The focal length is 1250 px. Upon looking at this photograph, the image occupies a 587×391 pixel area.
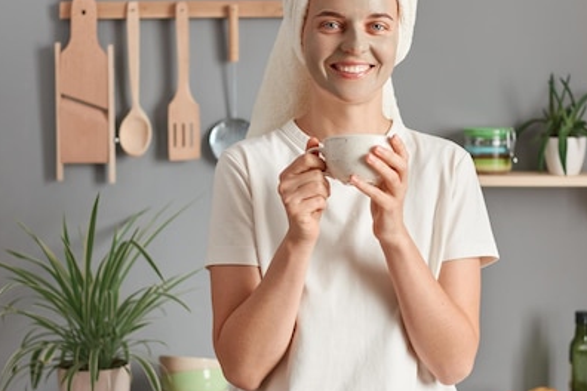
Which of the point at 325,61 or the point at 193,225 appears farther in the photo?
the point at 193,225

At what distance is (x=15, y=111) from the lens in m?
2.49

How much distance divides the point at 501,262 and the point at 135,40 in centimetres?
85

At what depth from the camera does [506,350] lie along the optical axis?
8.28 feet

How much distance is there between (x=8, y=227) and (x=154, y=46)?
0.47 meters

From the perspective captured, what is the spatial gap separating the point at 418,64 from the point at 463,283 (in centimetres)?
102

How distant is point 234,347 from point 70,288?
1.03m

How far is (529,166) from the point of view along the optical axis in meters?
2.50

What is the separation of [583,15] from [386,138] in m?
1.20

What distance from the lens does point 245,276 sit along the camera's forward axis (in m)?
1.53

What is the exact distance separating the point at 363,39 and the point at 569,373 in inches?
48.8

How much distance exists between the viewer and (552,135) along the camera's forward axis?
2.42 m

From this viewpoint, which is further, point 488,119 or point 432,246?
point 488,119

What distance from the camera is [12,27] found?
247 cm

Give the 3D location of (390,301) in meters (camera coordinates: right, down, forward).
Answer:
(0.12, 0.13, 1.50)

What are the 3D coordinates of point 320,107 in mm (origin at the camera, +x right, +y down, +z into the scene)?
(35, -111, 1573)

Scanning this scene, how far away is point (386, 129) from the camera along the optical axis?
1595 mm

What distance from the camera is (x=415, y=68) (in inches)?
98.0

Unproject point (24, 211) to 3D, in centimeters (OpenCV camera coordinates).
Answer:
(-54, 3, 250)

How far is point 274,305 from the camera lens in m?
1.45

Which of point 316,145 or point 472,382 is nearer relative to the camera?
point 316,145
